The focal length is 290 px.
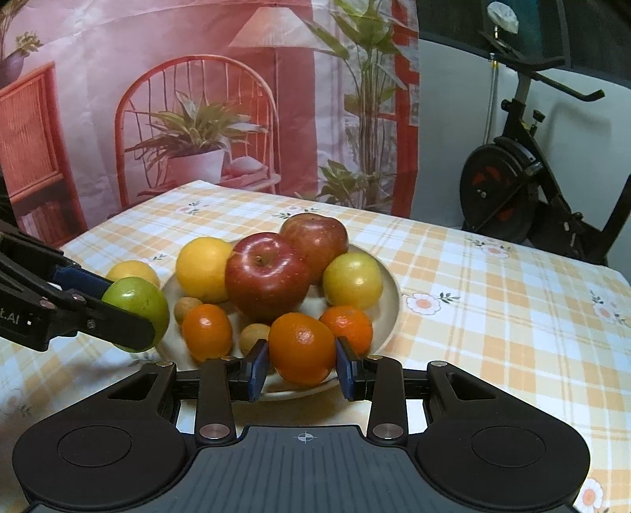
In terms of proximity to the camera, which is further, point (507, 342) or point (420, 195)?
point (420, 195)

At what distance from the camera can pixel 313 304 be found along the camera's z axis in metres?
0.243

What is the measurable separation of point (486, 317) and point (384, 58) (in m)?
0.830

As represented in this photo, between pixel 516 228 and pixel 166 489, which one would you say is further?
pixel 516 228

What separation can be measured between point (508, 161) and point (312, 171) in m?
0.814

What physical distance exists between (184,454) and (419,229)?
1.259 ft

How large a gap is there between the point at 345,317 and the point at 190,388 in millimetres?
119

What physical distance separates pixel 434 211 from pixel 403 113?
74.0 cm

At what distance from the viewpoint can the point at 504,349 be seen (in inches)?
7.33

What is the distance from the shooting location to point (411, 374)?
0.292 feet

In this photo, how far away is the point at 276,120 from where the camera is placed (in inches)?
26.68

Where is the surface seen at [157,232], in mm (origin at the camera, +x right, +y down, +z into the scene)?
(-216, -65, 400)

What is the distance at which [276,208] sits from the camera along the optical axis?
0.446m

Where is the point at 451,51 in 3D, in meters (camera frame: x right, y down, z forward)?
(0.723, -1.083, 0.972)

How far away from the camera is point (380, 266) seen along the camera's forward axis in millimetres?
246

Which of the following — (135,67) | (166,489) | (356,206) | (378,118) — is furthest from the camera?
(356,206)

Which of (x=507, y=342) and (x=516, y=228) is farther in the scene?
(x=516, y=228)

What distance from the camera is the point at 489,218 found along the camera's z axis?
1.097m

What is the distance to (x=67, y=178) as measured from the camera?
1.663 ft

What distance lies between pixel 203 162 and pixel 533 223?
3.936ft

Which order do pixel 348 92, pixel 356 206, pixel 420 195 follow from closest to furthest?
pixel 348 92, pixel 356 206, pixel 420 195

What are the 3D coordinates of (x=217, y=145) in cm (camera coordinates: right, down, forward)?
(-20.7, -31.8, 64.7)

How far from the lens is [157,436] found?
5.0 cm
